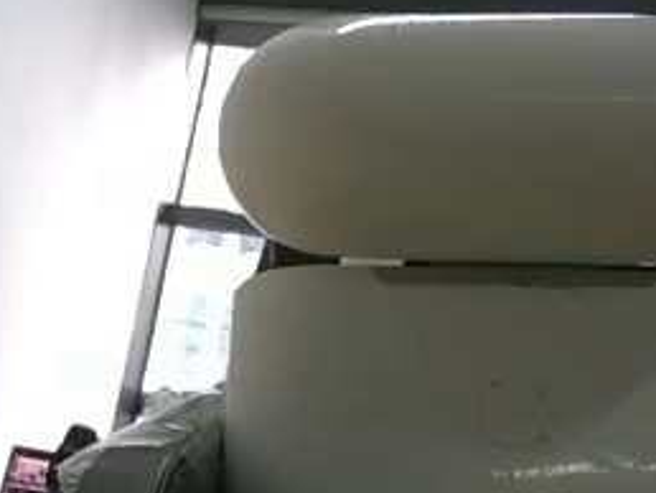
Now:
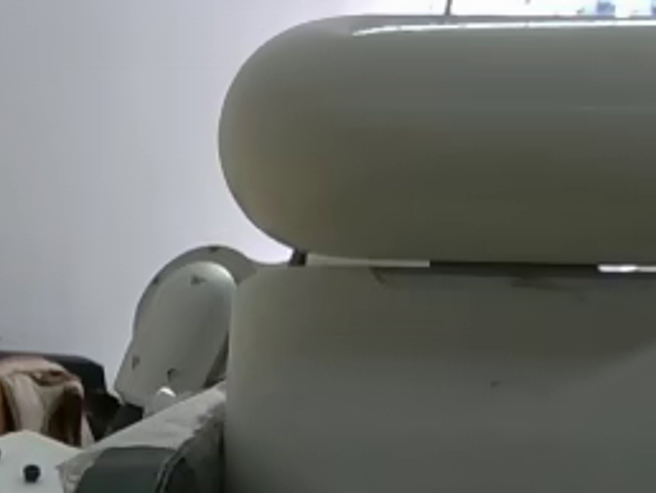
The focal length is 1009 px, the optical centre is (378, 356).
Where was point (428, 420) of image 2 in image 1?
moved
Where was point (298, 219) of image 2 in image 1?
on the gripper
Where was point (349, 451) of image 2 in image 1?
moved
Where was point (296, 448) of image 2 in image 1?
moved
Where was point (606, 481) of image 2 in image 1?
moved
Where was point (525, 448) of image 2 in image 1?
moved
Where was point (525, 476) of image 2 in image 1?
moved
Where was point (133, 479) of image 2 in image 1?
on the gripper
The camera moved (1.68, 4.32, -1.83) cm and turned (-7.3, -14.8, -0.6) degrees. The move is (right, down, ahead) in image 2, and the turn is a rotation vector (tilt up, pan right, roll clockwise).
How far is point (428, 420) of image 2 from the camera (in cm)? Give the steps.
Match in image 1: it moved, so can't triangulate
Depth ≈ 8.7 cm
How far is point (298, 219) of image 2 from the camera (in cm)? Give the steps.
Match in image 1: it moves with the camera, so can't triangulate
Depth ≈ 8.4 cm
